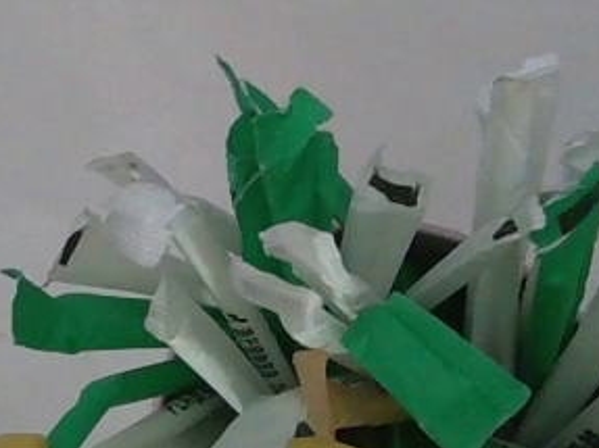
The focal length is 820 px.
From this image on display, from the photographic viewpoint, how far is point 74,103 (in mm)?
380

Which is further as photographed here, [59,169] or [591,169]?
[59,169]

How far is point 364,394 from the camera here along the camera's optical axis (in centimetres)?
14.0

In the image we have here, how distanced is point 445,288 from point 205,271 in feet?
0.147

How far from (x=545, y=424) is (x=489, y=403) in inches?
2.27

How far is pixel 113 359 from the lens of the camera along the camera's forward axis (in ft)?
1.143

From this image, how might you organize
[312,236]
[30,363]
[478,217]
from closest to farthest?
[312,236] → [478,217] → [30,363]

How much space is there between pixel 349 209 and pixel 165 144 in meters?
0.244

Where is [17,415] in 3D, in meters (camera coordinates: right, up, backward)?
(-0.122, -0.084, -0.345)

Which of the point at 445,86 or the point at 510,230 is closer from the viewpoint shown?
the point at 510,230

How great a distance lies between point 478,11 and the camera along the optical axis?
37.4 centimetres

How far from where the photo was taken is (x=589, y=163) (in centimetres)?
12.8

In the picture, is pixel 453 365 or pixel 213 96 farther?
pixel 213 96

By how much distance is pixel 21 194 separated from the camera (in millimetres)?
370

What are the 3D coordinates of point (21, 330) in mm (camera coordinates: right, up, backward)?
(-44, -17, -126)

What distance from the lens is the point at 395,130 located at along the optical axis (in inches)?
14.31

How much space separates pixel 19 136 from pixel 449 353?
0.998 feet

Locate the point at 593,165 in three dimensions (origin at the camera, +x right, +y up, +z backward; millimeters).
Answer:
(42, 9, -127)

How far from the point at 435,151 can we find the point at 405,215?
8.86 inches

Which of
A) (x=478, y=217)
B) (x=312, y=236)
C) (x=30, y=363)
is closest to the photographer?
(x=312, y=236)

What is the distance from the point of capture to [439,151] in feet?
1.180

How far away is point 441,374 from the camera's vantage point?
4.80 inches

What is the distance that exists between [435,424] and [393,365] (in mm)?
10
